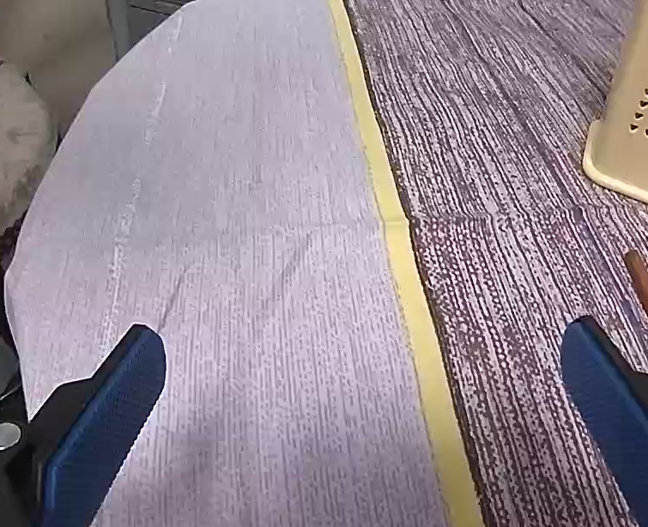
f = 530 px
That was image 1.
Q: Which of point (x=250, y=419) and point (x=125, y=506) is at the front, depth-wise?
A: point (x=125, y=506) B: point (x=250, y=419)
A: A
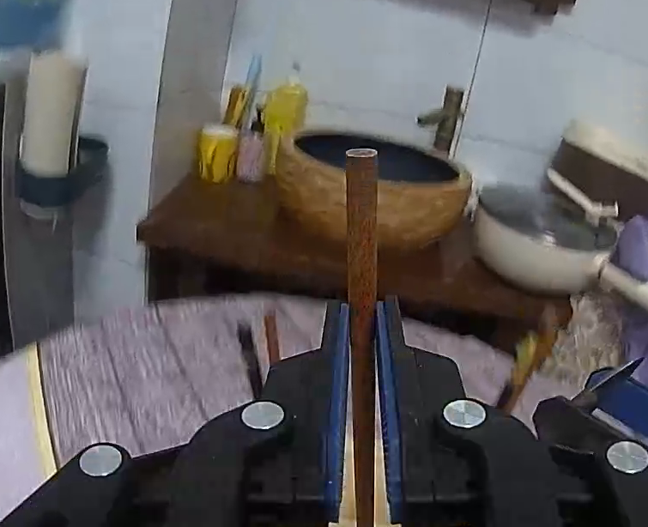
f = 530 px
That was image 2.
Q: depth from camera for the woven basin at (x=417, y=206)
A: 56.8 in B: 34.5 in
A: B
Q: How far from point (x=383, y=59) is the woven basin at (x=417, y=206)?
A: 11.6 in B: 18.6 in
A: B
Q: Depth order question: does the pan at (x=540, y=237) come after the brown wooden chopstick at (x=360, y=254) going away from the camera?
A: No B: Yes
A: B
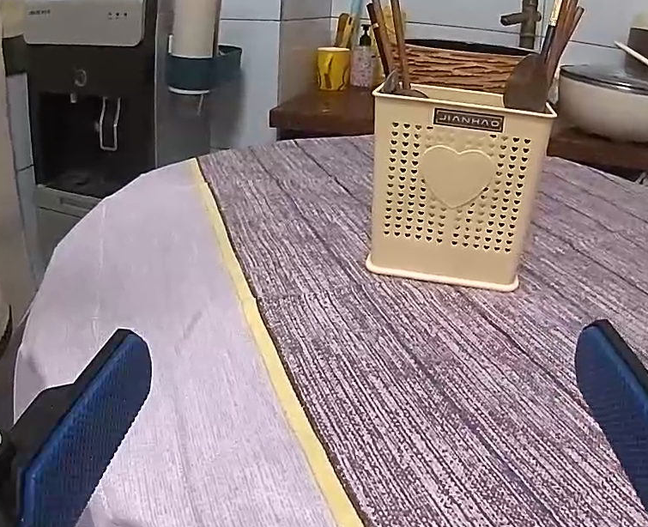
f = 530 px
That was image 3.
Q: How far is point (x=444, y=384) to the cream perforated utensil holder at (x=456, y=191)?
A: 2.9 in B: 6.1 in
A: B
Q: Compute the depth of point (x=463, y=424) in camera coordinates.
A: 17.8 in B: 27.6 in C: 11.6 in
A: C
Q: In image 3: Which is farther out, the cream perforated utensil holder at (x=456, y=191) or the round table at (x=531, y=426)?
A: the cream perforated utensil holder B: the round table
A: A
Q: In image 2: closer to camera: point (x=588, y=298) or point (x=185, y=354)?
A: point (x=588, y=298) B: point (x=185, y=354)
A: B
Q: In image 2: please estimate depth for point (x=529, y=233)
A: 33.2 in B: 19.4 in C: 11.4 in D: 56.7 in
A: A
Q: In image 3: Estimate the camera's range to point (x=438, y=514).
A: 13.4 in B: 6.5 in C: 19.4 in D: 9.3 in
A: D
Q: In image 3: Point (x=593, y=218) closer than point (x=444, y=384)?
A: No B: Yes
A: A
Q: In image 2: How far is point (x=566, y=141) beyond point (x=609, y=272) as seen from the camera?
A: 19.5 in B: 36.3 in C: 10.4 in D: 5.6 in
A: C
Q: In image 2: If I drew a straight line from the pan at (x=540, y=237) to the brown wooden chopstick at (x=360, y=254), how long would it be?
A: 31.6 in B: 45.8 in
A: A
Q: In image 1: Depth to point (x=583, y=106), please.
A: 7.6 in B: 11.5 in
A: B
